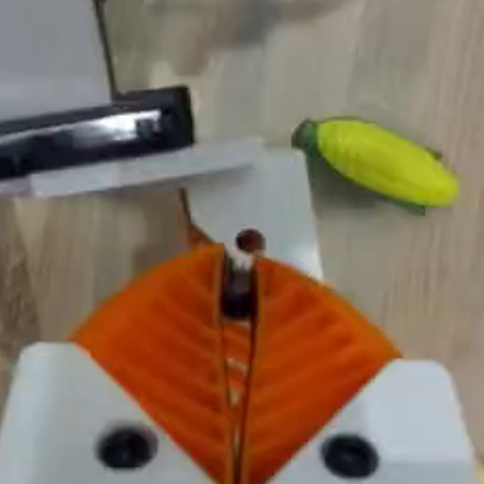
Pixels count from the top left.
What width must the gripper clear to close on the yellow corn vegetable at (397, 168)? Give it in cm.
3.2 cm.
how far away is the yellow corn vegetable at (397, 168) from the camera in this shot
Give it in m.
0.400 m.
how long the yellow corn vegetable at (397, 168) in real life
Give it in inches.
3.6 in.
